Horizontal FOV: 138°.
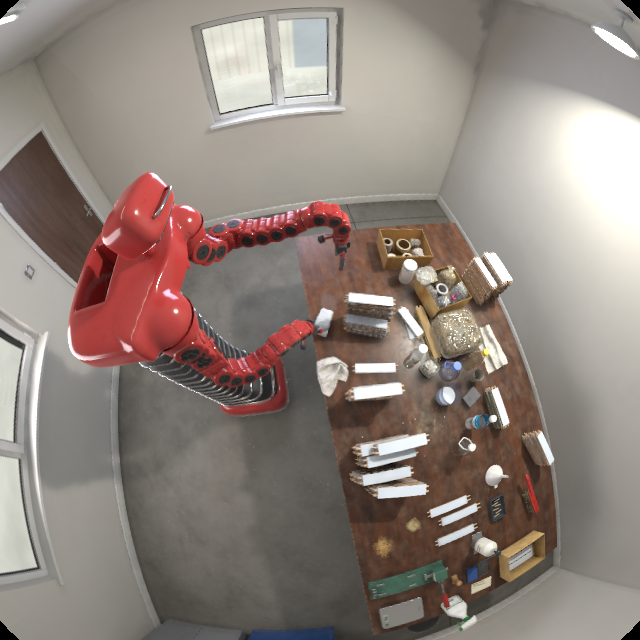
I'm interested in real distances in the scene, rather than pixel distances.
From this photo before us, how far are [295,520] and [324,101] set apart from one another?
345.7 cm

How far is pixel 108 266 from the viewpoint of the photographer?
2.305 ft

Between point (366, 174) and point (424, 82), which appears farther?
point (366, 174)

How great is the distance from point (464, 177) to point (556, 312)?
1.737m

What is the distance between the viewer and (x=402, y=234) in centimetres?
157.1

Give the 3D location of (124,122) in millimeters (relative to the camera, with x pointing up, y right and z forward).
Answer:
(1730, -1712, 1398)

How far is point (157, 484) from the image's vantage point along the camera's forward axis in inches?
64.07

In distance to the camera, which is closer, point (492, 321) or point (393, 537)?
point (393, 537)

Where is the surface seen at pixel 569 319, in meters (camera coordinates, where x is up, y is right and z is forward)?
(0.004, 1.929, 1.403)

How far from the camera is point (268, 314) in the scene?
230.6 cm

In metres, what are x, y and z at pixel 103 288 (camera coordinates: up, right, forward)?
(0.105, -0.719, 0.670)

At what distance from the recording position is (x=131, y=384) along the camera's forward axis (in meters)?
2.007

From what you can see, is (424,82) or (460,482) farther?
(424,82)

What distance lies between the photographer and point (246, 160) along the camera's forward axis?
2.186m

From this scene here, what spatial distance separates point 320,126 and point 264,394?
2340 millimetres

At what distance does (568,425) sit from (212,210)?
13.466ft

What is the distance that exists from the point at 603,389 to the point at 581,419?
35.0cm

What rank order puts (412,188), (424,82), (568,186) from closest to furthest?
(568,186) < (424,82) < (412,188)

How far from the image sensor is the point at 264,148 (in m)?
2.111

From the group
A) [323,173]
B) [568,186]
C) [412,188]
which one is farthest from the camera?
[412,188]

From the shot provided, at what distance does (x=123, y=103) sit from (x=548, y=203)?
355.0 cm

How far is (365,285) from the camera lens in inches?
59.11

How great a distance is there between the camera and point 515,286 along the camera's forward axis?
200.2cm
